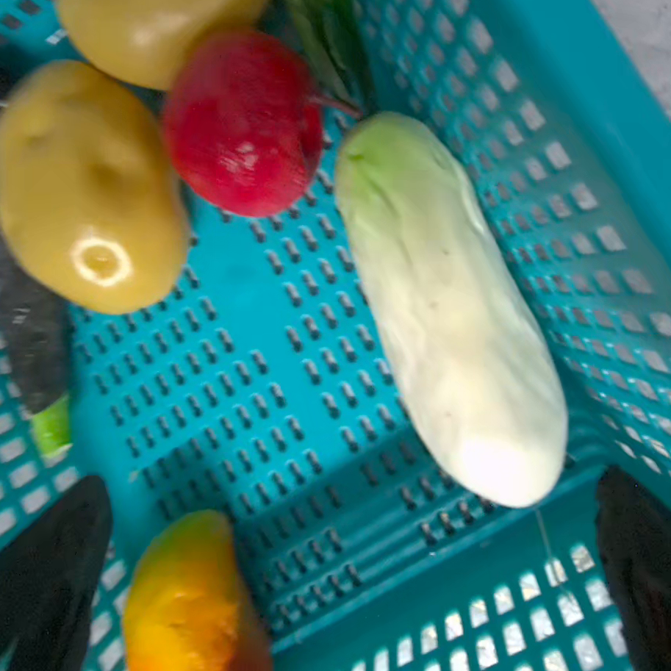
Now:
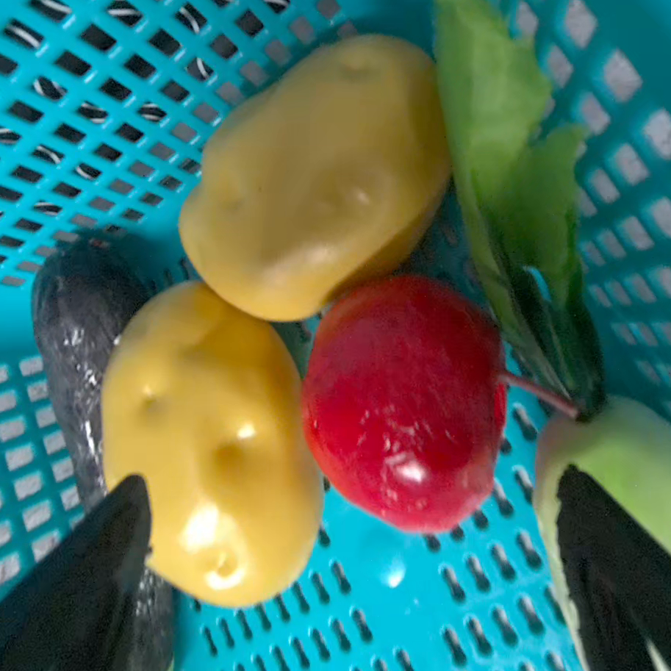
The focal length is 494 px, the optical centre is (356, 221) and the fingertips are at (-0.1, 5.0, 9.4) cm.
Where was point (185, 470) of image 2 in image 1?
[68, 184]
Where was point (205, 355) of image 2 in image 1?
[81, 102]
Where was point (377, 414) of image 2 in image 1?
[222, 124]
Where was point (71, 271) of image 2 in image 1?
out of view
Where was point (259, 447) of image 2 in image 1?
[131, 173]
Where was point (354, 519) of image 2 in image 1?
[216, 261]
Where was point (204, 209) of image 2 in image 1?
out of view
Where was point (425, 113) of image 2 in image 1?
out of view
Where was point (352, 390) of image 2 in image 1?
[202, 110]
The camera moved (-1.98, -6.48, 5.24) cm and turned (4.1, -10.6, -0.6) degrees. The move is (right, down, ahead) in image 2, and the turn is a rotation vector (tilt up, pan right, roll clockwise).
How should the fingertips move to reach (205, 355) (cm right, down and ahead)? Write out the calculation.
In image 1: (81, 102)
Lens distortion: small, but non-square pixels can throw off triangulation
Depth by eye ≈ 14.6 cm
Right of the camera ≈ -4.5 cm
Down from the camera ≈ 3.7 cm
Offset = (right, down, depth) - fingertips = (-4.5, 3.7, 14.6) - (-0.1, 5.0, 9.4) = (-4.4, -1.3, 5.2) cm
Between the fingers? no
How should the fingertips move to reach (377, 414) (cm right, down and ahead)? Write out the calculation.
In image 1: (222, 124)
Lens distortion: small, but non-square pixels can throw off triangulation
Depth by eye ≈ 11.4 cm
Right of the camera ≈ 0.5 cm
Down from the camera ≈ 4.2 cm
Offset = (right, down, depth) - fingertips = (0.5, 4.2, 11.4) - (-0.1, 5.0, 9.4) = (0.6, -0.8, 2.0) cm
Between the fingers? no
